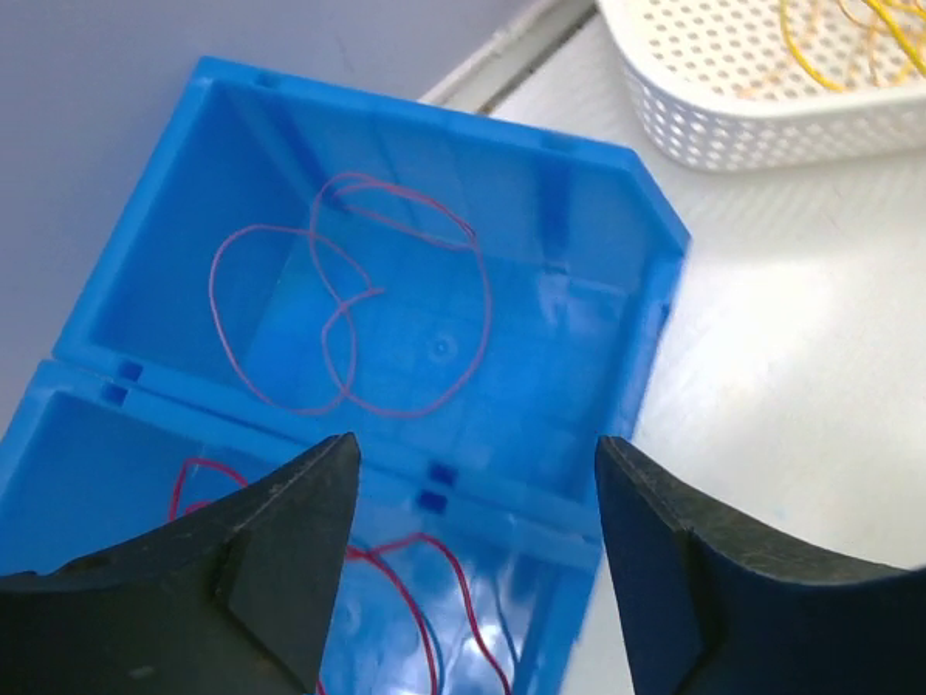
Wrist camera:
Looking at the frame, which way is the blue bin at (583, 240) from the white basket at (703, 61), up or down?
down
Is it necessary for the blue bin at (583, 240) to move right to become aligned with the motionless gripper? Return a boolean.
False
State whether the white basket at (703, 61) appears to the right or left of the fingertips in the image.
right
